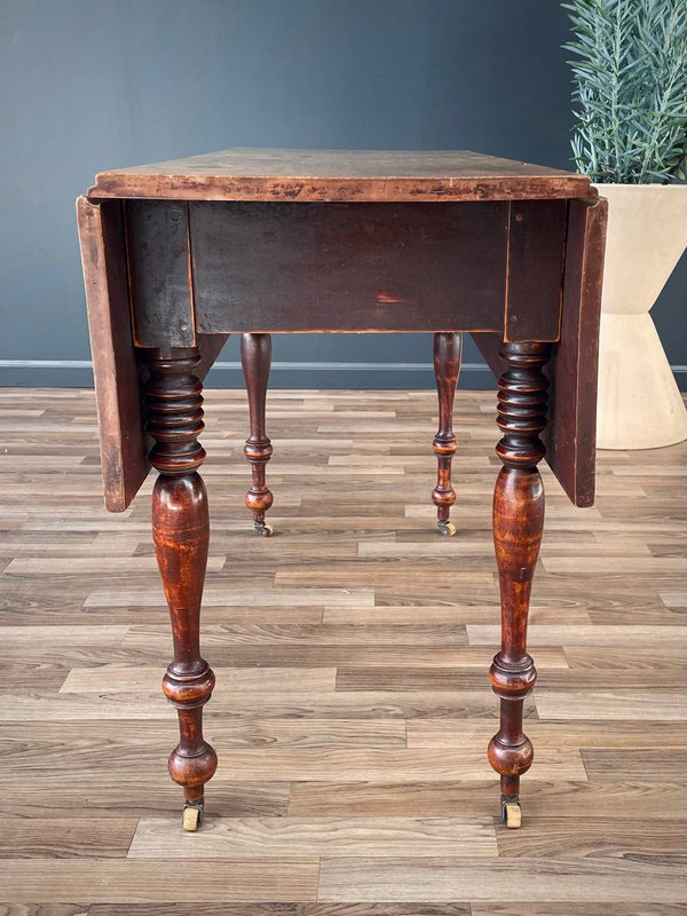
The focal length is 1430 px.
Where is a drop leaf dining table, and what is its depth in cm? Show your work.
Location: (342, 282)
Endpoints: (95, 350), (594, 350)
Size in pixels = 594 - 95 = 499 px
Real size ≈ 53.4 cm
Depth = focal length · real size / size in pixels = 1430 · 53.4 / 499 = 153.0 cm
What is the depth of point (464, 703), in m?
1.96
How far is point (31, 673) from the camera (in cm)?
204.2
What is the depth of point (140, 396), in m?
1.59
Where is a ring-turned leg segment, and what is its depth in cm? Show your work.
Location: (516, 553)
Endpoints: (510, 824), (523, 344)
Size in pixels = √((523 - 510)² + (824 - 344)²) = 480 px
Real size ≈ 54.6 cm
Depth = focal length · real size / size in pixels = 1430 · 54.6 / 480 = 162.7 cm
